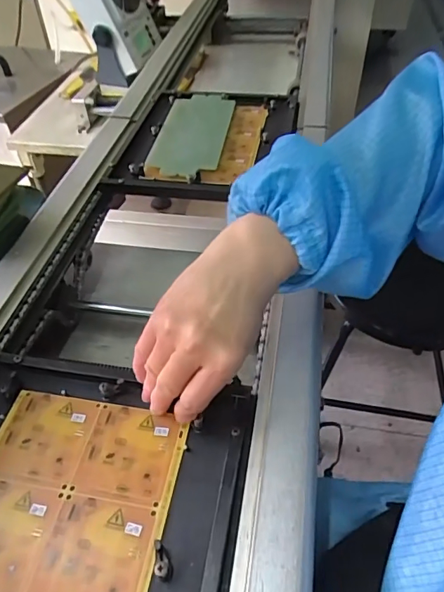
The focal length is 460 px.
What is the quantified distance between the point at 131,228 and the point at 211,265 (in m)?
0.727

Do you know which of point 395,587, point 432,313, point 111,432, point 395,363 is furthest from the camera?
point 395,363

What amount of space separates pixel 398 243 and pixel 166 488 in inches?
9.60

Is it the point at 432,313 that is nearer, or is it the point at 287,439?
the point at 287,439

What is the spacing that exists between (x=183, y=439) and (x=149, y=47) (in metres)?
0.954

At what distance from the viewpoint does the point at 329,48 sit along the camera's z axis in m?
1.074

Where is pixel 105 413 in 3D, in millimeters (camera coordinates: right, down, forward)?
(-92, 93, 361)

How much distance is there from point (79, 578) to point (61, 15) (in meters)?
1.445

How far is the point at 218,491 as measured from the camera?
1.036 feet

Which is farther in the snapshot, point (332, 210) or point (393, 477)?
point (393, 477)

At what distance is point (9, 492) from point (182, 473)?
0.399 feet

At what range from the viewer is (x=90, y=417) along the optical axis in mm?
358

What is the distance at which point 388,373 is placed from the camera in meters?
1.227

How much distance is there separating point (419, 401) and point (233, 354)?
104.6 cm

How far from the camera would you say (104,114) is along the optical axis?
3.027 feet

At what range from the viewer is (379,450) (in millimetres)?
1112

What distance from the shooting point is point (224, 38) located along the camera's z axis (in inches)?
51.89

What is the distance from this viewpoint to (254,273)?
313mm

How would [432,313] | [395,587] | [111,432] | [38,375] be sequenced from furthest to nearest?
1. [432,313]
2. [38,375]
3. [111,432]
4. [395,587]

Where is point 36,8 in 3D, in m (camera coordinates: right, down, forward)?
(-0.582, -0.899, 1.429)

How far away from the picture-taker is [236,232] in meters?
0.323

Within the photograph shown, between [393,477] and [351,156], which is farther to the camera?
[393,477]

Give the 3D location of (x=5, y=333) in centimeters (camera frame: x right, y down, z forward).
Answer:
(-20.5, 3.6, 43.1)
